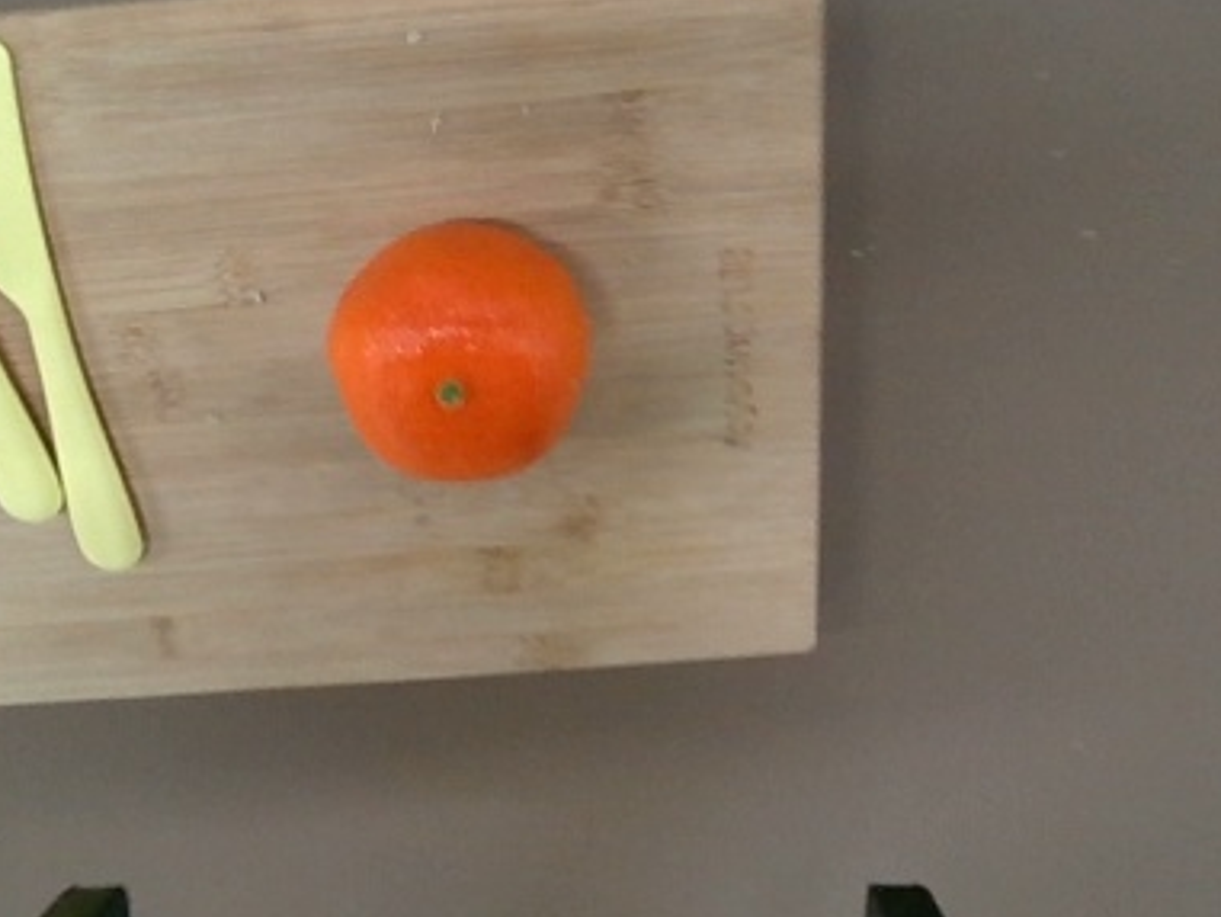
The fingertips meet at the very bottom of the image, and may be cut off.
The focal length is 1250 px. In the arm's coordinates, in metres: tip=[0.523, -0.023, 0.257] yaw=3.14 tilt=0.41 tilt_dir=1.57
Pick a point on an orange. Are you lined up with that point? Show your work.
Orange: pixel (459, 335)
Spot straight below the gripper: (536, 326)
Error right in the picture ≈ -0.020 m
Error up in the picture ≈ 0.001 m
Picture right, in the arm's axes = (cos(yaw), sin(yaw)) = (cos(3.14), sin(3.14)) = (-1.000, 0.002)
Picture up, in the arm's axes = (-sin(yaw), cos(yaw)) = (-0.002, -1.000)
Move = error right * picture right + error up * picture up = -0.020 * (-1.000, 0.002) + 0.001 * (-0.002, -1.000) = (0.020, -0.001) m
Goal = tip + move = (0.523, -0.023) + (0.020, -0.001) = (0.543, -0.024) m
Length of the move = sqrt(0.020^2 + (-0.001)^2) = 0.02002 m
Lined up (within 0.02 m)? 0.02002 >= 0.02, so no
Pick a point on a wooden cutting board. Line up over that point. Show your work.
Wooden cutting board: pixel (232, 149)
Spot straight below the gripper: (536, 326)
Error right in the picture ≈ -0.088 m
Error up in the picture ≈ 0.038 m
Picture right, in the arm's axes = (cos(yaw), sin(yaw)) = (cos(3.14), sin(3.14)) = (-1.000, 0.002)
Picture up, in the arm's axes = (-sin(yaw), cos(yaw)) = (-0.002, -1.000)
Move = error right * picture right + error up * picture up = -0.088 * (-1.000, 0.002) + 0.038 * (-0.002, -1.000) = (0.088, -0.038) m
Goal = tip + move = (0.523, -0.023) + (0.088, -0.038) = (0.611, -0.061) m
Length of the move = sqrt(0.088^2 + (-0.038)^2) = 0.096 m
Lined up before the move (within 0.02 m)? 0.096 >= 0.02, so no
